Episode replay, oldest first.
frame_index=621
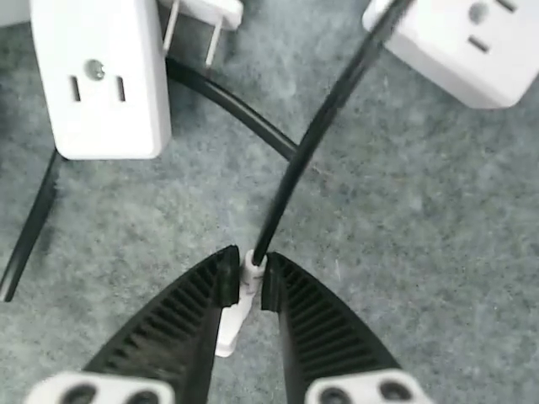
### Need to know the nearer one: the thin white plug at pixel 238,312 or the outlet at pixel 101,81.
outlet

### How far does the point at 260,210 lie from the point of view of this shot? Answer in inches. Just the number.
5.4

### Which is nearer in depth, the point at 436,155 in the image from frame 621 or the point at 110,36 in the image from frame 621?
point at 110,36 in the image from frame 621

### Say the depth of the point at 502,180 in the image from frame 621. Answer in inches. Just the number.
5.4

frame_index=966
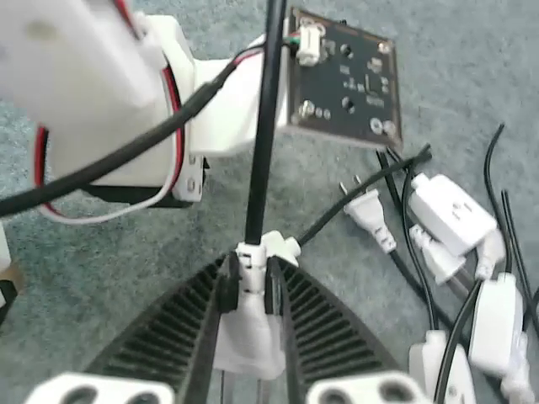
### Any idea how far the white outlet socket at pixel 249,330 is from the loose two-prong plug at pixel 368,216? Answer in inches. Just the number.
5.6

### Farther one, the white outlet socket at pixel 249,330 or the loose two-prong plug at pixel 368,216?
loose two-prong plug

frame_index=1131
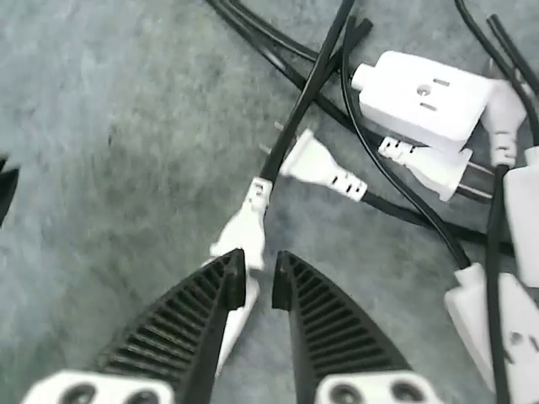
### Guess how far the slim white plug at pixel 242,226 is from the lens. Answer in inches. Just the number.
6.6

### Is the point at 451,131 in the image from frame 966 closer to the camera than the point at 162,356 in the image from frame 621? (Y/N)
N

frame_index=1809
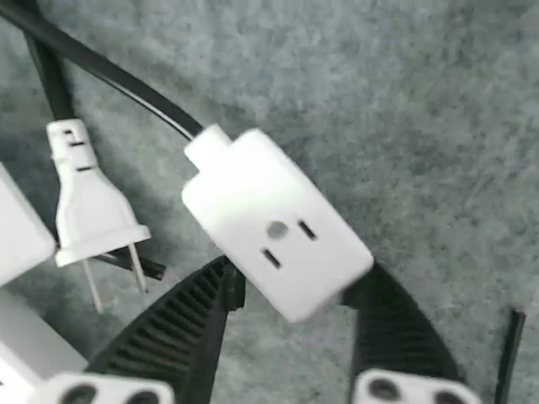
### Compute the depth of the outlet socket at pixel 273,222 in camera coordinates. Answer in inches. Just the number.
3.8

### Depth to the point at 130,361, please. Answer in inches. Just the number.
3.2

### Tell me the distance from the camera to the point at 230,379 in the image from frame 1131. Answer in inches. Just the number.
7.3

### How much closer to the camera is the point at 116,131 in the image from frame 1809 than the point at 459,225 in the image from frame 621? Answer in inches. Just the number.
1.1

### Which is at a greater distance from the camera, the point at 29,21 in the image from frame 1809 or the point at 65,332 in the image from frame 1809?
point at 65,332 in the image from frame 1809

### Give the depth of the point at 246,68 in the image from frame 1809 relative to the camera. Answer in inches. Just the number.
4.4

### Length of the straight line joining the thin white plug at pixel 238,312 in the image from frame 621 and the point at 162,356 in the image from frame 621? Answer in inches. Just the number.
2.1

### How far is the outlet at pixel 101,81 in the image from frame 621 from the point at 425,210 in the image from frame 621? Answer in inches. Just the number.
4.4

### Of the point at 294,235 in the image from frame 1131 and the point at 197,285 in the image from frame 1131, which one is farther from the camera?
point at 294,235 in the image from frame 1131

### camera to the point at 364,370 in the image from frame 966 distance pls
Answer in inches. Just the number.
3.2

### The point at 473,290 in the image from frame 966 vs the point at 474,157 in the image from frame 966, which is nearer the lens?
point at 473,290 in the image from frame 966

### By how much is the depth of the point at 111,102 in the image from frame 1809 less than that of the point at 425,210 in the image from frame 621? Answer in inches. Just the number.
1.1

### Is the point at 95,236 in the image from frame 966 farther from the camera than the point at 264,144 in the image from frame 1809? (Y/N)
Y

